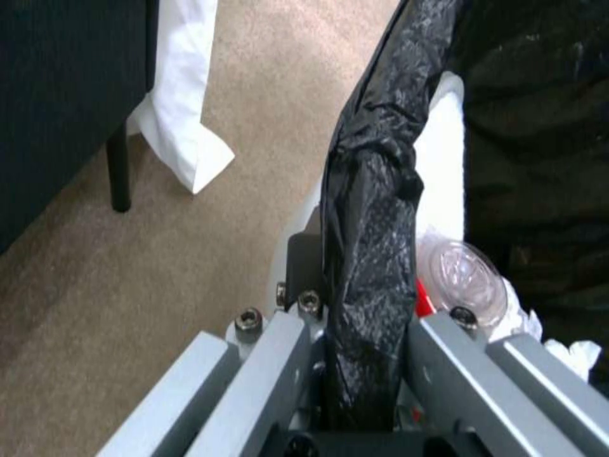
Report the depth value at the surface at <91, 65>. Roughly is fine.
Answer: Approx. 24 cm
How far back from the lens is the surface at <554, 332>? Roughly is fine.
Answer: Approx. 20 cm
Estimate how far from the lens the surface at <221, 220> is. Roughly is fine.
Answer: Approx. 53 cm
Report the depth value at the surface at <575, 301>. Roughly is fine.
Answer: Approx. 20 cm
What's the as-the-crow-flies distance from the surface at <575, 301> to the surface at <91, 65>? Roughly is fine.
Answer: Approx. 37 cm
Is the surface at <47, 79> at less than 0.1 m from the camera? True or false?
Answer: False
